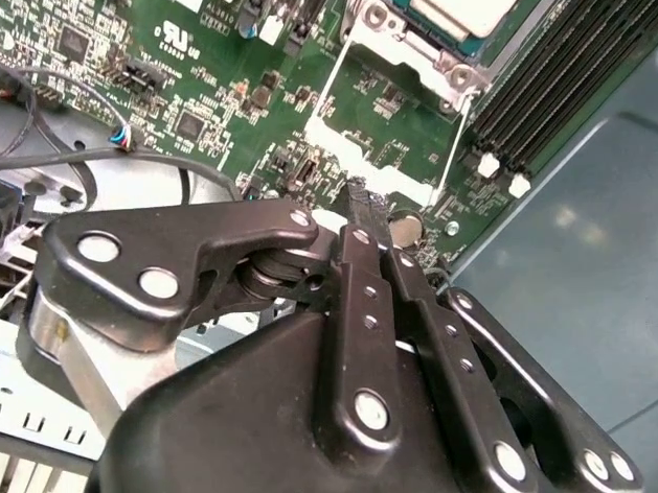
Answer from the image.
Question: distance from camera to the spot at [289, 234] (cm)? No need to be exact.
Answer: About 10 centimetres

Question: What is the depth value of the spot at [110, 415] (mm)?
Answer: About 61 millimetres

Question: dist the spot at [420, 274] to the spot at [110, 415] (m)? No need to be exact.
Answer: About 0.09 metres

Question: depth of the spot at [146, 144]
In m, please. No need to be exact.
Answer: About 0.21 metres

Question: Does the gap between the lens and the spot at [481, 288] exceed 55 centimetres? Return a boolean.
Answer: False

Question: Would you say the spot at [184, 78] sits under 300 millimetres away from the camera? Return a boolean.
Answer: True

